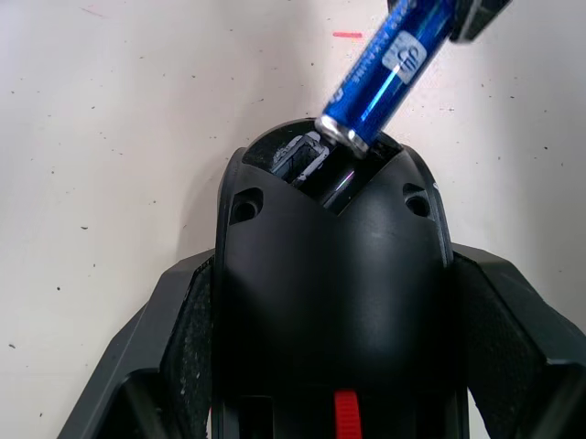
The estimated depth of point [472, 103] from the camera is 0.13 metres.
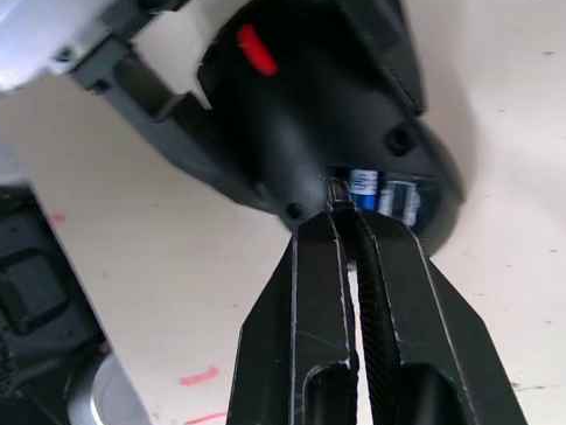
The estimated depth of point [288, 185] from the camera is 0.15 metres.
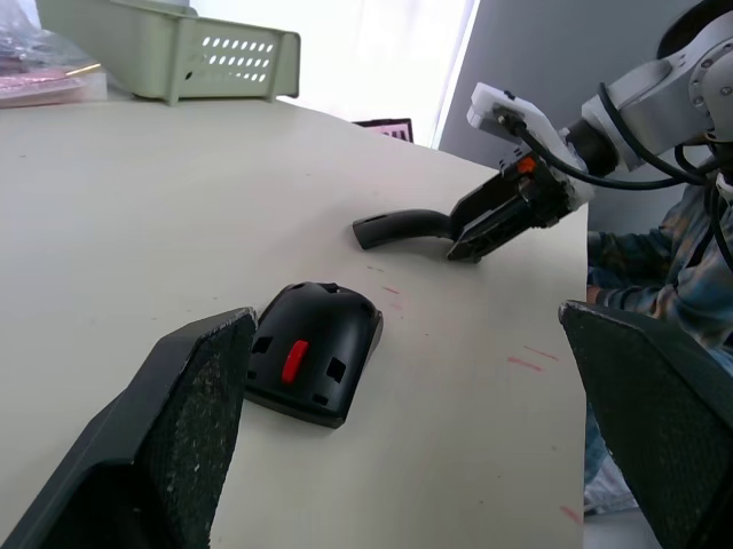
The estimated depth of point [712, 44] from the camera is 0.28 metres.
